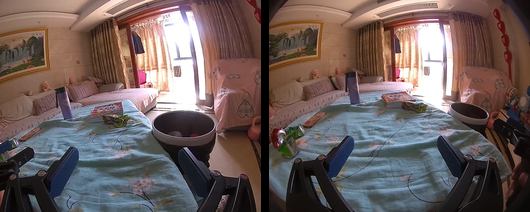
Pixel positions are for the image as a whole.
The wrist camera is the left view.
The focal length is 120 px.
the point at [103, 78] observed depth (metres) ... 3.08
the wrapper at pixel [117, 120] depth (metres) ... 0.48
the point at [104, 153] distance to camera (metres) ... 0.29
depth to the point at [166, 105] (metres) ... 2.36
